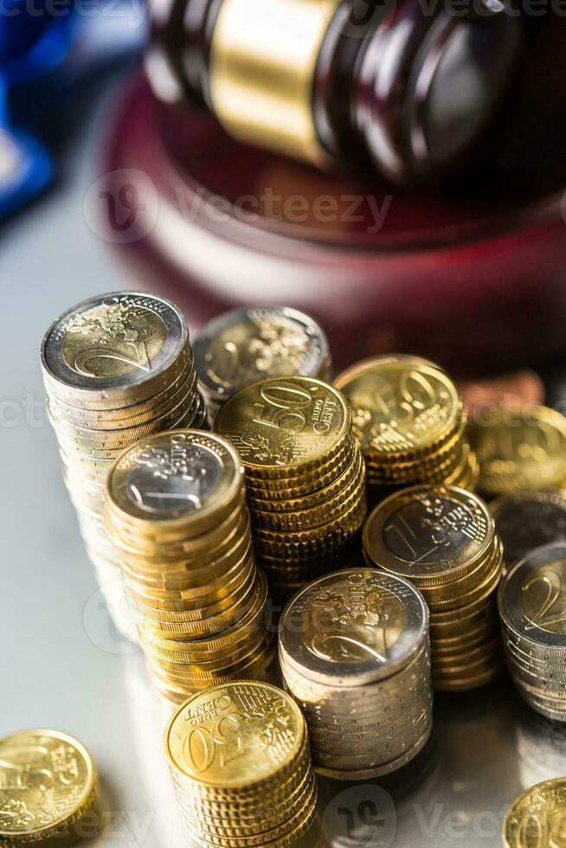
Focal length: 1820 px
From the image, the width of the silver coin at (354, 626) is estimated at 1.0 in.
To grasp the stack of coin at (113, 401), the gripper must open about 1.1 in.
The gold coin at (234, 738) measures 0.9 in across.
